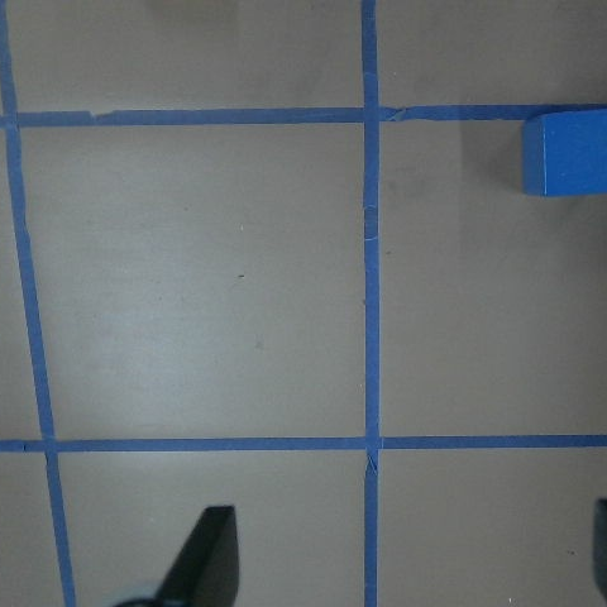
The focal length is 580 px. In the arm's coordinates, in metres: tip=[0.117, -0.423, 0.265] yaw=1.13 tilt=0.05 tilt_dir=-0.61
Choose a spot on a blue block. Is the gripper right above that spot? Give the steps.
Blue block: pixel (572, 148)
Going straight down, the gripper lands at: (389, 330)
Gap right in the image ≈ 0.111 m
Gap up in the image ≈ 0.122 m
Image right, in the arm's axes = (cos(yaw), sin(yaw)) = (cos(1.13), sin(1.13)) = (0.427, 0.904)
Image up, in the arm's axes = (-sin(yaw), cos(yaw)) = (-0.904, 0.427)
Move = gap right × image right + gap up × image up = 0.111 × (0.427, 0.904) + 0.122 × (-0.904, 0.427) = (-0.063, 0.152) m
Target = tip + move = (0.117, -0.423) + (-0.063, 0.152) = (0.054, -0.271) m
Length of the move = √((-0.063)² + 0.152²) = 0.165 m
Lined up (within 0.02 m)? 0.165 ≥ 0.02, so no
